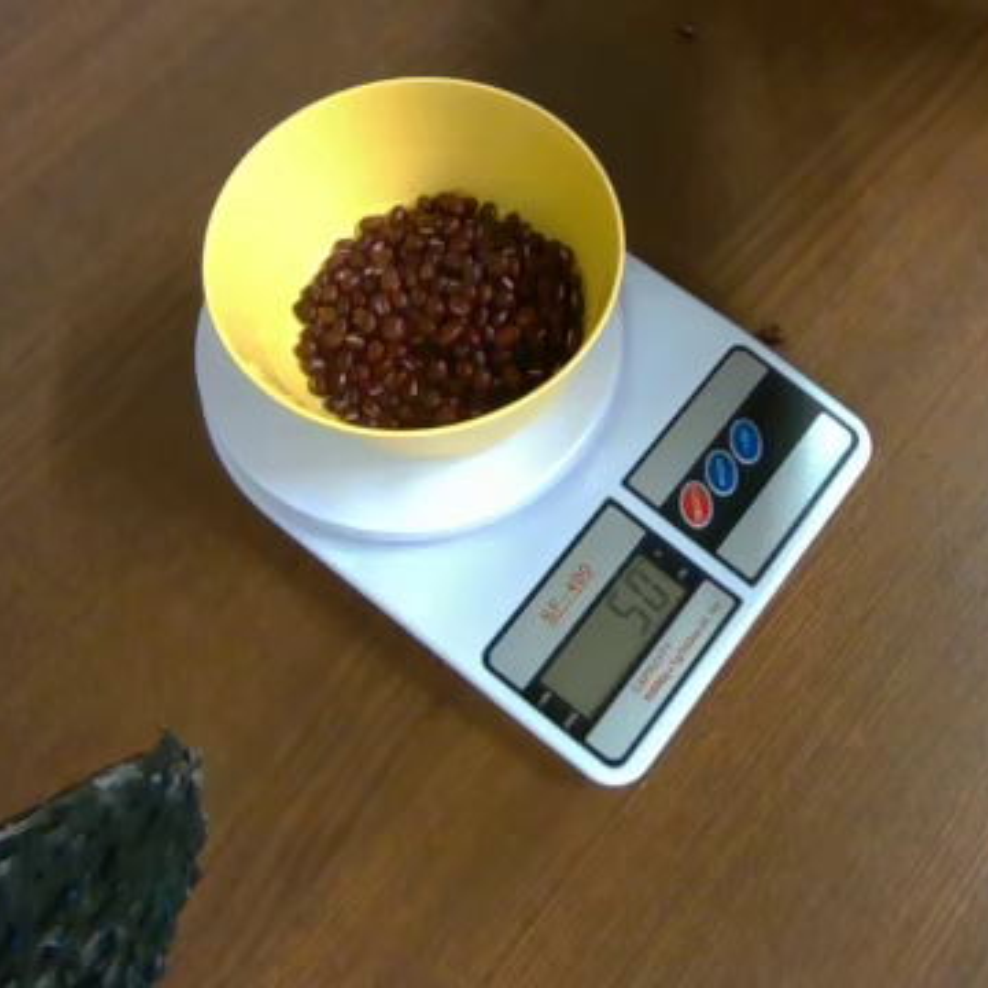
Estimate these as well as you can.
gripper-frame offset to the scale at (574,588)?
left 1.6 cm, down 8.1 cm, forward 17.4 cm
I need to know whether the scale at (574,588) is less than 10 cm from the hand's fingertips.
no
